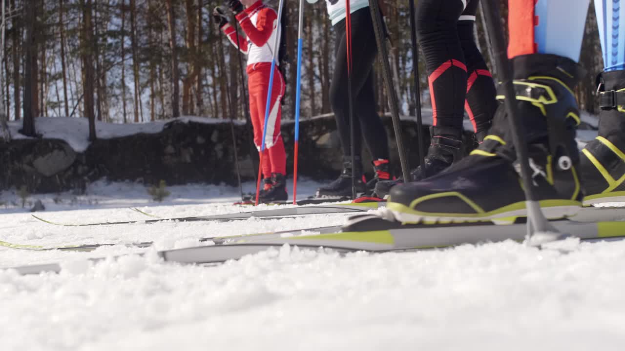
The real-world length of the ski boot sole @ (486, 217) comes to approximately 1.1 feet.
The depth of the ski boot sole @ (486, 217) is 3.0 feet.
